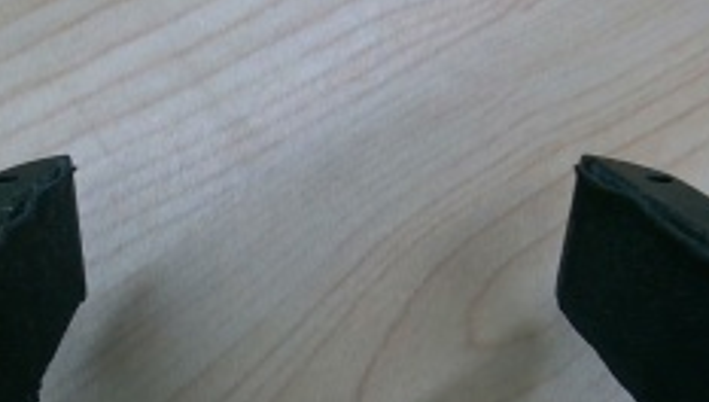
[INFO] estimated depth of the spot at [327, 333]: 11.1cm
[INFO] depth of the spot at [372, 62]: 13.1cm
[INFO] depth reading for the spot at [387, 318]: 11.3cm
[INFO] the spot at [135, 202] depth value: 11.5cm
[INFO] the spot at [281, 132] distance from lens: 12.3cm
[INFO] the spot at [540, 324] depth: 11.6cm
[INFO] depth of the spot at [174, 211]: 11.6cm
